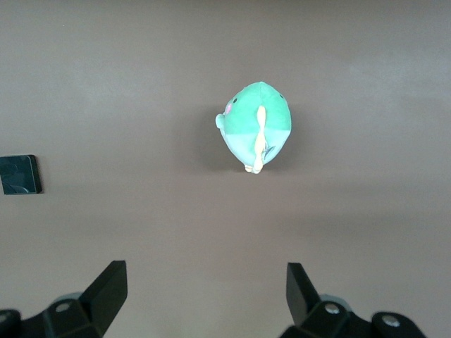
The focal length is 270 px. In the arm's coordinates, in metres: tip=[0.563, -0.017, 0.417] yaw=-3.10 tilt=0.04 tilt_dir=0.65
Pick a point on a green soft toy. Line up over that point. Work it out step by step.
Green soft toy: at (254, 123)
Where the gripper would land: (226, 170)
Error right in the picture ~ 0.046 m
Error up in the picture ~ 0.093 m
Picture right, in the arm's axes = (cos(yaw), sin(yaw)) = (cos(-3.10), sin(-3.10)) = (-0.999, -0.042)
Picture up, in the arm's axes = (-sin(yaw), cos(yaw)) = (0.042, -0.999)
Move = error right * picture right + error up * picture up = 0.046 * (-0.999, -0.042) + 0.093 * (0.042, -0.999) = (-0.042, -0.095) m
Target = tip + move = (0.563, -0.017) + (-0.042, -0.095) = (0.521, -0.112) m
Distance to move = sqrt((-0.042)**2 + (-0.095)**2) = 0.104 m
Lined up before the move (within 0.02 m)? 0.104 >= 0.02, so no
